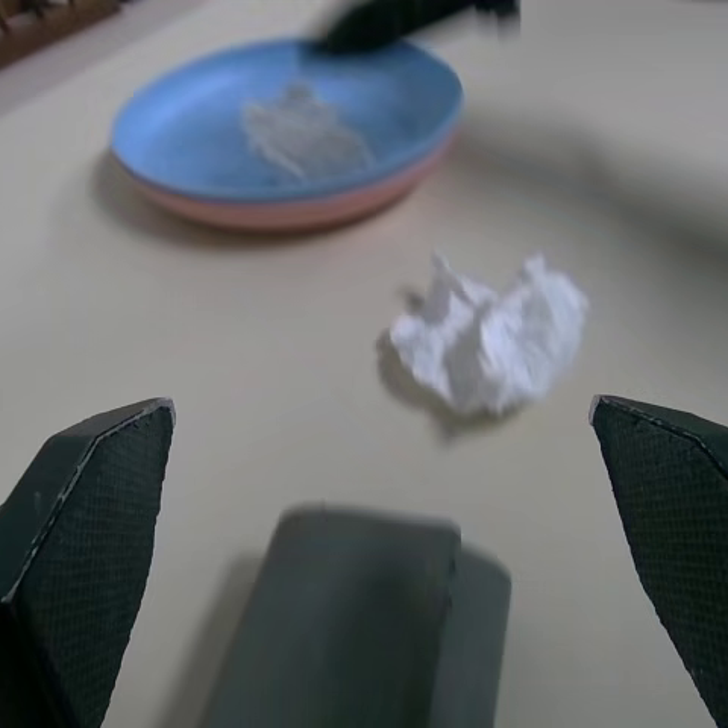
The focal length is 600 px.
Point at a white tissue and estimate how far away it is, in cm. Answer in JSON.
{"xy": [490, 352], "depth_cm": 20.0}
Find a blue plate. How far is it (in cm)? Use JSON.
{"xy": [178, 135], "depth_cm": 35.8}
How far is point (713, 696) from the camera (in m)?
0.070
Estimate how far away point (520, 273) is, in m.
0.220
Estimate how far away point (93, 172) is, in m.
0.357
